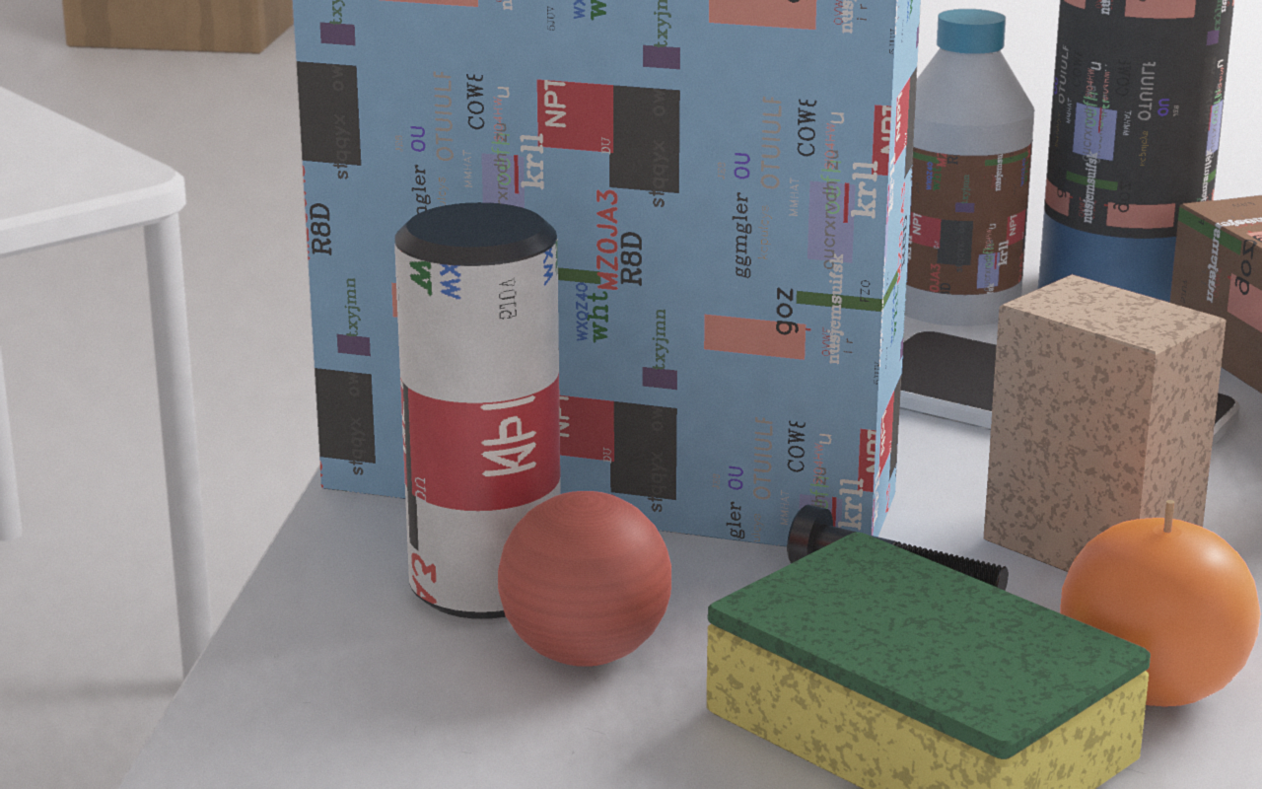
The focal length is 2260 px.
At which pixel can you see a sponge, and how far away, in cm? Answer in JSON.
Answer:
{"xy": [923, 676], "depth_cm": 65.9}

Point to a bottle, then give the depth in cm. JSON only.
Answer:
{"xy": [968, 176], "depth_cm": 99.3}

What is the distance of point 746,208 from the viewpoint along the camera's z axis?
77.3 cm

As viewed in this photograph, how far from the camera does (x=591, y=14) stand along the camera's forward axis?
76.1cm

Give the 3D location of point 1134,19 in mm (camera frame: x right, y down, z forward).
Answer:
(217, -162, 973)

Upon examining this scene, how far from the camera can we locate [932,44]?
58.51 inches

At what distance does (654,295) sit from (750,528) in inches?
3.69

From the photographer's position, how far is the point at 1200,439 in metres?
0.787

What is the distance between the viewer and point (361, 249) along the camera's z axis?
2.687ft

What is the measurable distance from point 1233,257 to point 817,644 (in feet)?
1.203

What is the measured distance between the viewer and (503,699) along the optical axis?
0.721 m

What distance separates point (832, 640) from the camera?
0.679m

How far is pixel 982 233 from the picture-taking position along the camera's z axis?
1004 millimetres

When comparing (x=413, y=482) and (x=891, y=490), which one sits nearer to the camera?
(x=413, y=482)

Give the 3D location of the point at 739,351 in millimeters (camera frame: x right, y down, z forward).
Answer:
(38, -15, 794)

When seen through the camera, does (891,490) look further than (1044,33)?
No

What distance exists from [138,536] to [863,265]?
157.4 centimetres

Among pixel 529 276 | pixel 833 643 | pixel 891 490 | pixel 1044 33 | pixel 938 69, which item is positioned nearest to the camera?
pixel 833 643

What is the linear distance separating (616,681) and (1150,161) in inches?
15.86
